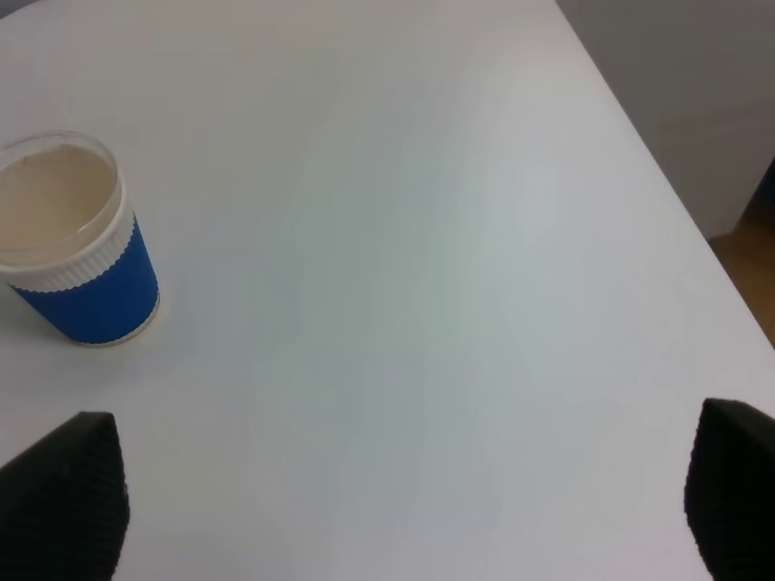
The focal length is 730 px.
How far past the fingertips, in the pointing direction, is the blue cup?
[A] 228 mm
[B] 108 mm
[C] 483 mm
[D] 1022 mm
A
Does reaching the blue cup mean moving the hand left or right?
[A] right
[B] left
B
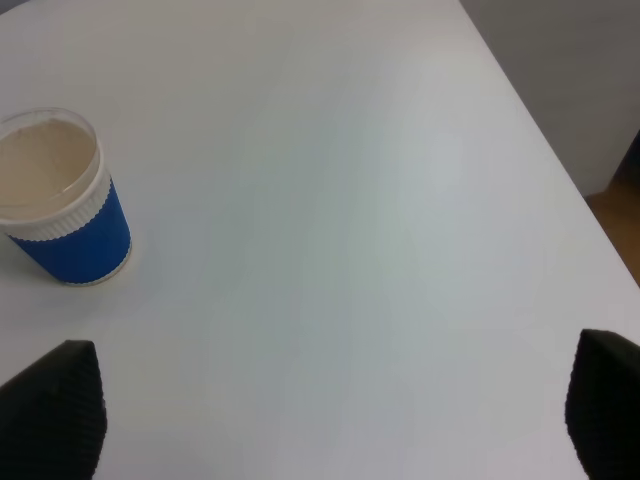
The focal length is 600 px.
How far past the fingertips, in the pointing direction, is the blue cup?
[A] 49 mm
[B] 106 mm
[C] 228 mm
C
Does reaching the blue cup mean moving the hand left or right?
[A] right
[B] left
B
